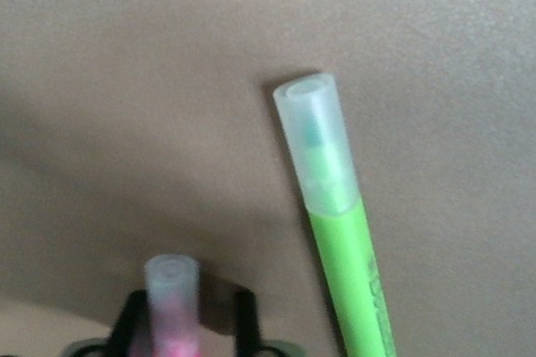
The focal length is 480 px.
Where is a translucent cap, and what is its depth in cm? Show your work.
Position in the image: (320, 155)
Edge pixels: (302, 78), (332, 214)
Apparent size = sqrt((332 - 302)^2 + (214 - 78)^2) = 139 px
True size: about 3.8 cm
Distance = focal length * true size / apparent size = 480 * 3.8 / 139 = 13.1 cm
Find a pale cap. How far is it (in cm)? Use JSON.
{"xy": [176, 353], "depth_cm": 15.5}
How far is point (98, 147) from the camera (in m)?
0.132
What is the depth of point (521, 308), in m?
0.150
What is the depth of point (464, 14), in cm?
11.4
